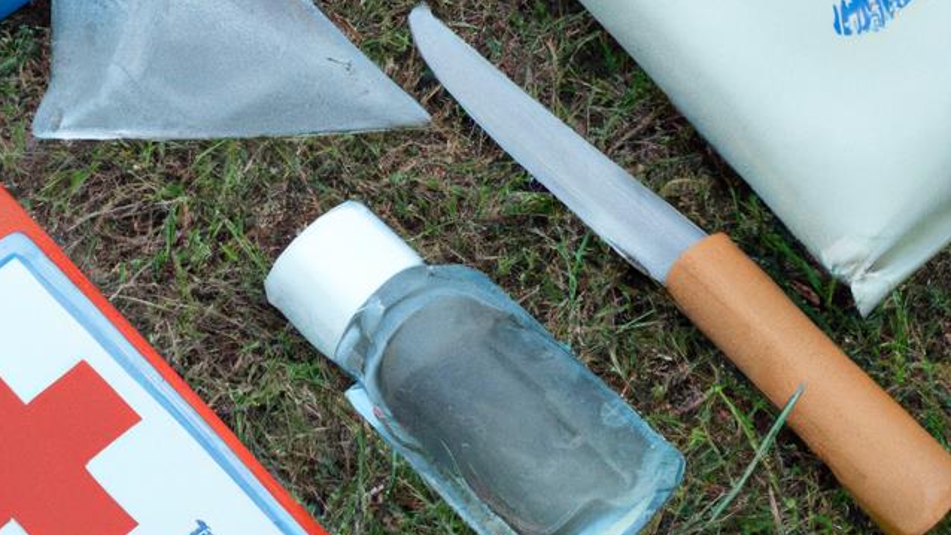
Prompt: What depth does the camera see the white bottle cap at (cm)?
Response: 60.5 centimetres.

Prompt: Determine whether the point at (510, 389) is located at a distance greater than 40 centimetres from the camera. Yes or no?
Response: Yes.

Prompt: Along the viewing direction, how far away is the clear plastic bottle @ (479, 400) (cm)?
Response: 61.2 centimetres.

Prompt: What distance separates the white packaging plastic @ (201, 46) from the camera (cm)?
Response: 64.0 centimetres.

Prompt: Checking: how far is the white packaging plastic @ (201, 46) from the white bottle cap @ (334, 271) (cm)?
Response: 6.9 centimetres.

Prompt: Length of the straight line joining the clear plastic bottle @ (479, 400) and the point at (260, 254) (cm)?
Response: 6.2 centimetres.

